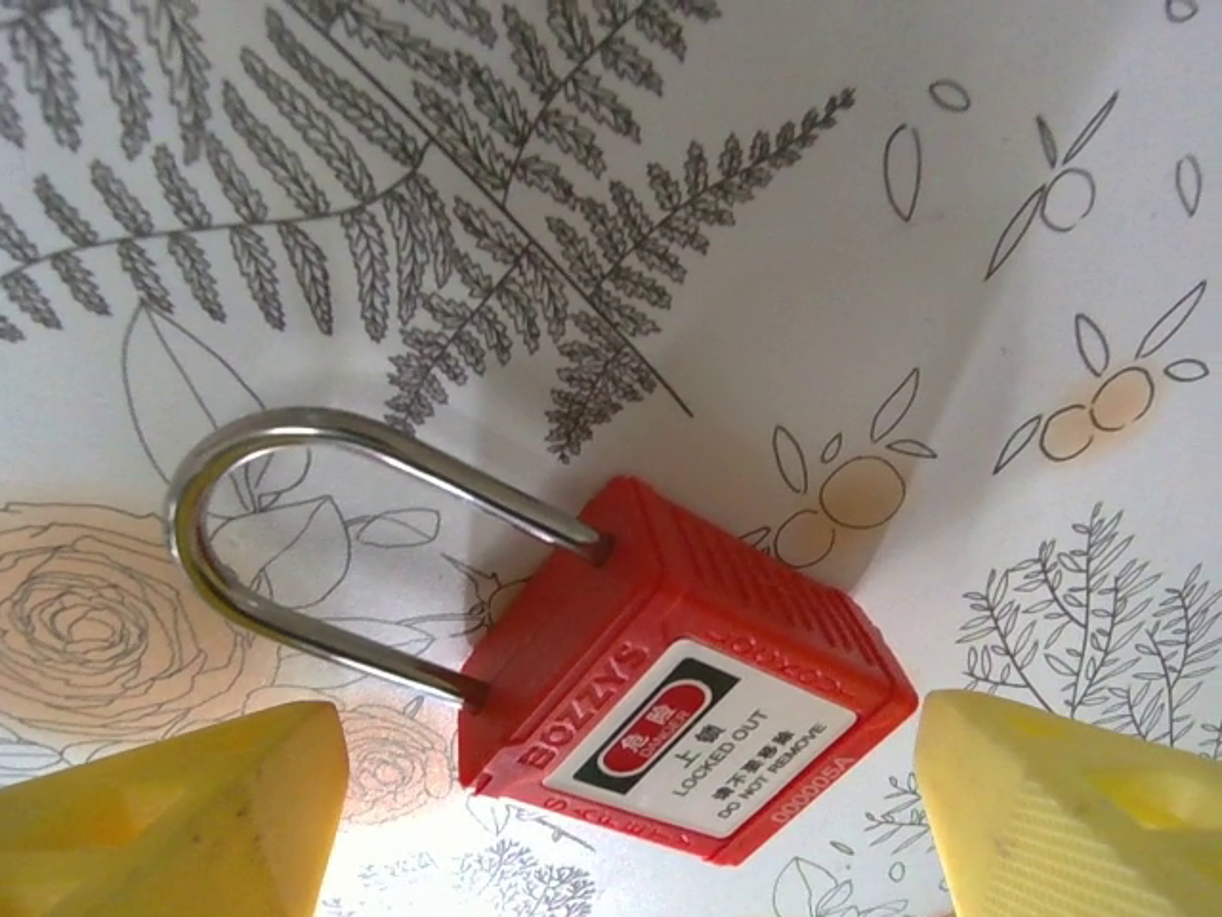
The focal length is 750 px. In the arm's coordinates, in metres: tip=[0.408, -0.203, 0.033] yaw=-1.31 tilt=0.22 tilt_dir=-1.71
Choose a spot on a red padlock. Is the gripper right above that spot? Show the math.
Red padlock: at (678, 707)
Where the gripper would land: (631, 732)
Error right in the picture ≈ 0.005 m
Error up in the picture ≈ 0.009 m
Picture right, in the arm's axes = (cos(yaw), sin(yaw)) = (cos(-1.31), sin(-1.31)) = (0.258, -0.966)
Picture up, in the arm's axes = (-sin(yaw), cos(yaw)) = (0.966, 0.258)
Move = error right × picture right + error up × picture up = 0.005 × (0.258, -0.966) + 0.009 × (0.966, 0.258) = (0.010, -0.003) m
Target = tip + move = (0.408, -0.203) + (0.010, -0.003) = (0.418, -0.206) m
Distance to move = √(0.010² + (-0.003)²) = 0.010 m
Lined up (within 0.02 m)? 0.010 < 0.02, so yes
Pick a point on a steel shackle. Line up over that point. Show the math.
Steel shackle: at (337, 652)
Where the gripper would land: (631, 732)
Error right in the picture ≈ -0.035 m
Error up in the picture ≈ 0.009 m
Picture right, in the arm's axes = (cos(yaw), sin(yaw)) = (cos(-1.31), sin(-1.31)) = (0.258, -0.966)
Picture up, in the arm's axes = (-sin(yaw), cos(yaw)) = (0.966, 0.258)
Move = error right × picture right + error up × picture up = -0.035 × (0.258, -0.966) + 0.009 × (0.966, 0.258) = (0.000, 0.036) m
Target = tip + move = (0.408, -0.203) + (0.000, 0.036) = (0.408, -0.167) m
Distance to move = √(0.000² + 0.036²) = 0.036 m
Lined up before the move (within 0.02 m)? 0.036 ≥ 0.02, so no
